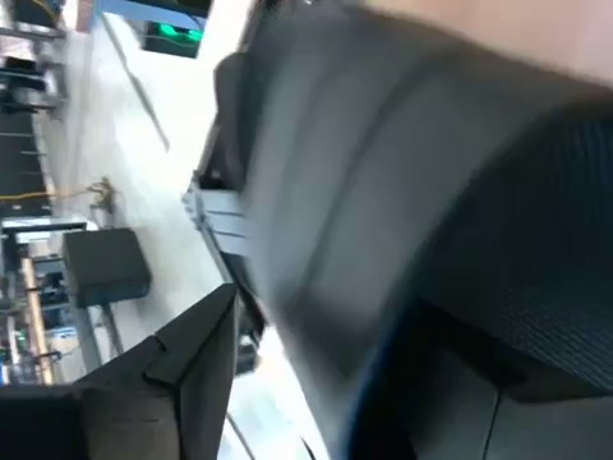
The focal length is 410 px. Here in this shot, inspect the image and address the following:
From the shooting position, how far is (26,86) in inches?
185.73

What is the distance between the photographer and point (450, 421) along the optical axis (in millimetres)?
73

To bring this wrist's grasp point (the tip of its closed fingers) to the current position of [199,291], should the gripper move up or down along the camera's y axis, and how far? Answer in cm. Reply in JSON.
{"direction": "down", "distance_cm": 38.1}

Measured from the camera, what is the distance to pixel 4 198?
406.1cm

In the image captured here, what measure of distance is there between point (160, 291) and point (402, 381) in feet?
10.868

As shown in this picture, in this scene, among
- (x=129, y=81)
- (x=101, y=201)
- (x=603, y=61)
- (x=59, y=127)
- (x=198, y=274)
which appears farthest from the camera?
(x=59, y=127)

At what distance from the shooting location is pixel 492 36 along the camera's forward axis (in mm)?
271

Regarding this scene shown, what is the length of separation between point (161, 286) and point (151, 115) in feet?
4.210

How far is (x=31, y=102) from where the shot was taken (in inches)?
184.33

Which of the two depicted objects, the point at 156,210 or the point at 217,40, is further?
the point at 156,210

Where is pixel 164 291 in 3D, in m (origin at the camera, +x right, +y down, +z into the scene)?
(-1.090, 0.473, 3.088)

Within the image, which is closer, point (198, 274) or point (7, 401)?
point (7, 401)

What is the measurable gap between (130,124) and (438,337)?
11.853 feet

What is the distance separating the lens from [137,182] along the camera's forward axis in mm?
3273

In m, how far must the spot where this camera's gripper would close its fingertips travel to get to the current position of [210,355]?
0.043

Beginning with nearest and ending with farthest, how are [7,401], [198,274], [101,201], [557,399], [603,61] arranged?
[7,401]
[557,399]
[603,61]
[198,274]
[101,201]

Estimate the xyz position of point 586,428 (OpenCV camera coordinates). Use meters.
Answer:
(0.031, 0.022, 0.047)

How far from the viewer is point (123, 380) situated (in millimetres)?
57

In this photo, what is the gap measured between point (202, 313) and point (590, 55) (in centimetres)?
25.6

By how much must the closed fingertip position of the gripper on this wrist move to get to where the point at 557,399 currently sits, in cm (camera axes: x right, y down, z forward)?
(2.8, 0.1, -5.7)

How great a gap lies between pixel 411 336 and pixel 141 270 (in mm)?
3527

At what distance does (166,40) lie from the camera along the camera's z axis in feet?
5.687

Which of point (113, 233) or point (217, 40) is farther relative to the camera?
point (113, 233)

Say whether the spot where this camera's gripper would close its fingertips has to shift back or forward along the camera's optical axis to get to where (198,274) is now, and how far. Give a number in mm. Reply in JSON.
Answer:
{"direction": "forward", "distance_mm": 2515}

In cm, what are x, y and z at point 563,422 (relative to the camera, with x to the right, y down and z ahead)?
(3.0, 2.3, 5.0)

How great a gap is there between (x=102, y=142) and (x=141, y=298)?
1590mm

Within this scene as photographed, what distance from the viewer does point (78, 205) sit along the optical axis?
4457 mm
